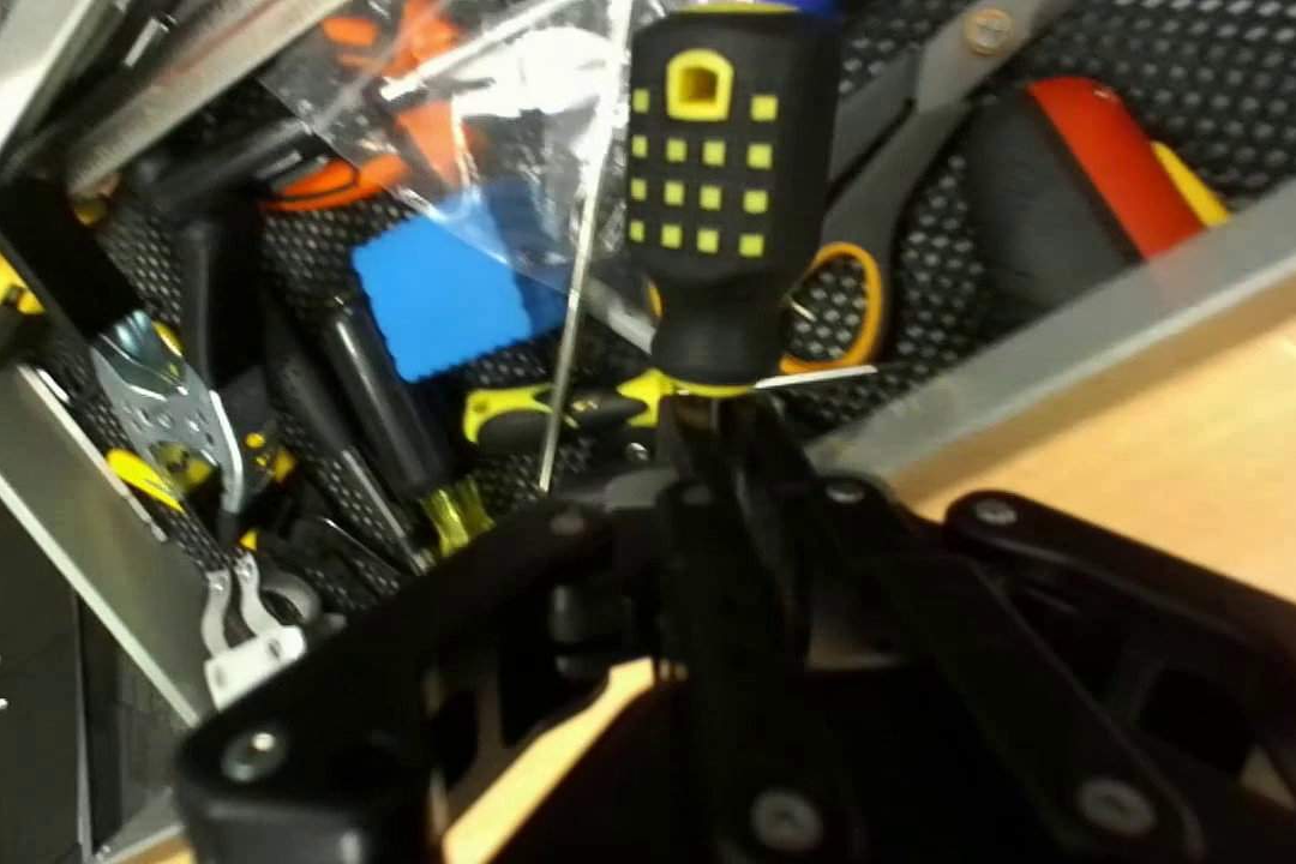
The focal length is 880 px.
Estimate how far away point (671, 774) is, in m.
0.079
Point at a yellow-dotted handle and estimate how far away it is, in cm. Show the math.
Pixel: (732, 191)
Edges: (627, 186), (824, 201)
Apparent size = sqrt((824 - 627)^2 + (201 - 186)^2) = 198 px
True size ≈ 3.1 cm
Distance from the camera = focal length * true size / apparent size = 880 * 3.1 / 198 = 13.8 cm
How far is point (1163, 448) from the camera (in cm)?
13.7
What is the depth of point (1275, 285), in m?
0.131
